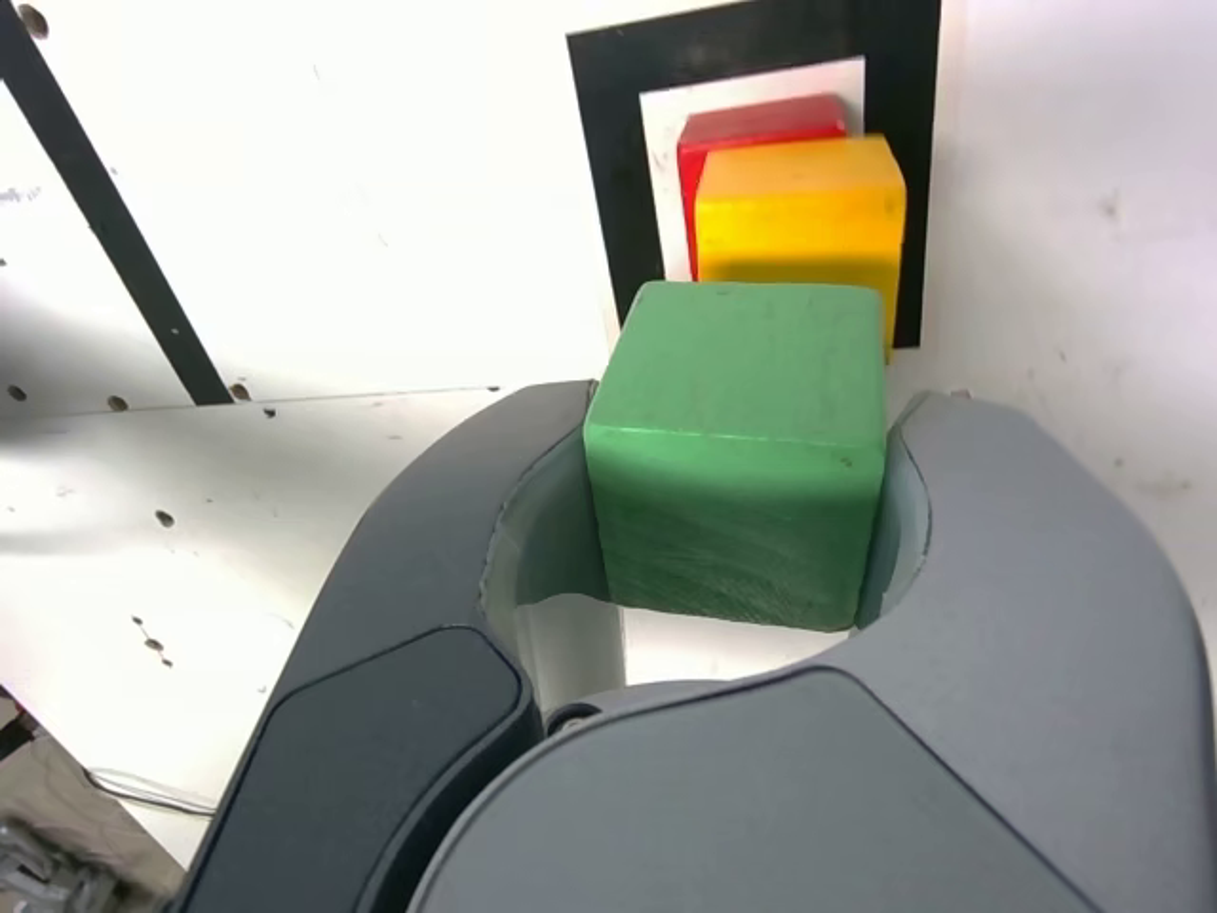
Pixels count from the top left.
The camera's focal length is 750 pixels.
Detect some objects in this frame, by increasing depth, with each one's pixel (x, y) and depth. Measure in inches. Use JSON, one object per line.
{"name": "yellow cube", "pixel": [826, 210], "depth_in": 5.5}
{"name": "red cube", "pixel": [814, 116], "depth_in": 7.0}

